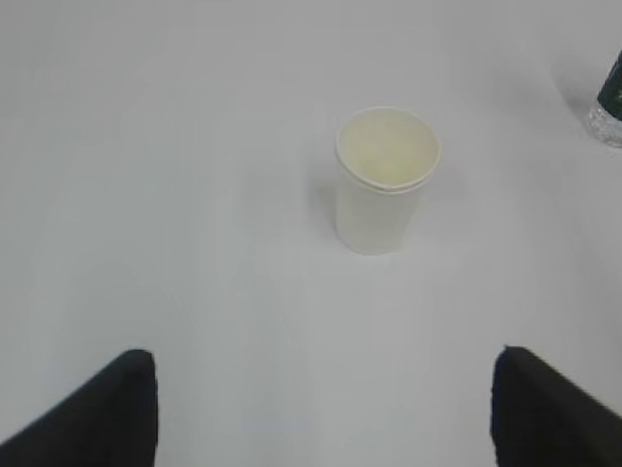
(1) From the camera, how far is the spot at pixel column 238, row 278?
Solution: The depth is 42.1 centimetres.
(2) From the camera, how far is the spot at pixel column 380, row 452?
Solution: The depth is 35.0 centimetres.
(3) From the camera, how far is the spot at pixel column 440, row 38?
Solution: The depth is 61.4 centimetres.
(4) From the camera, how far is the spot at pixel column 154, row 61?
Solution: The depth is 56.6 centimetres.
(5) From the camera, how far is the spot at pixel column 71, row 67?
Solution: The depth is 55.3 centimetres.
